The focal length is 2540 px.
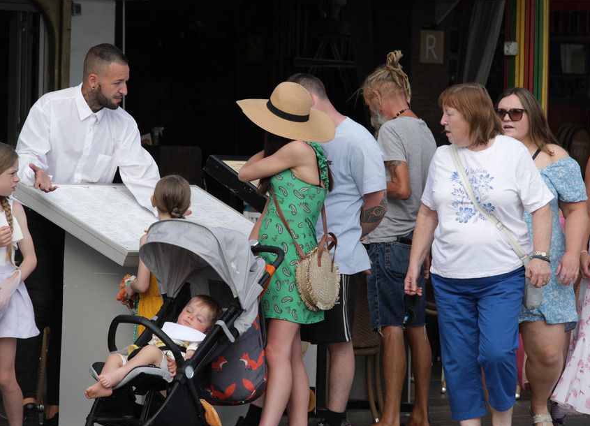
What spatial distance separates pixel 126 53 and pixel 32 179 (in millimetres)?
17147

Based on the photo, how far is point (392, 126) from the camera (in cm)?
1327

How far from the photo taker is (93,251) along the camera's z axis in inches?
486

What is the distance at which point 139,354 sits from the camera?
11011 mm

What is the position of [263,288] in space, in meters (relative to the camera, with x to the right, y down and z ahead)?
(-0.14, 0.34, 11.36)

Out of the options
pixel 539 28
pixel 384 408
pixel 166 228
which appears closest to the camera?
pixel 166 228

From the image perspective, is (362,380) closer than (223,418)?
No

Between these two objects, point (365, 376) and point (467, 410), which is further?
point (365, 376)

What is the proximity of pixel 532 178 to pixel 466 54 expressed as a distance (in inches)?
581

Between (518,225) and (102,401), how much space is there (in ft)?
7.01

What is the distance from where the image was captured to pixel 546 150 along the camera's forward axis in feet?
42.0

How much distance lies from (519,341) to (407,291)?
3541 millimetres

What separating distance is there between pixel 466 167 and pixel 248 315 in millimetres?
1331

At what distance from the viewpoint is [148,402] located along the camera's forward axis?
36.7ft

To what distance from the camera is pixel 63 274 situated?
12.8m

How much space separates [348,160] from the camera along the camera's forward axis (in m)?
12.5

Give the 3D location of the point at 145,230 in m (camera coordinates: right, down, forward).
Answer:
(-0.72, 0.09, 12.32)

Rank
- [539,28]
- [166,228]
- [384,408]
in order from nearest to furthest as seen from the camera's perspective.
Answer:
[166,228]
[384,408]
[539,28]

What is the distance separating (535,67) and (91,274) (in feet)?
22.8

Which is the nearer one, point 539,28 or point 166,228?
point 166,228

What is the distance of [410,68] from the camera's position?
26.7 metres

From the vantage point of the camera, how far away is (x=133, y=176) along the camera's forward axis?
13.2 m

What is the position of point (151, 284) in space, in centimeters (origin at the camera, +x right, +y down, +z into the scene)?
(-67, 33, 1188)
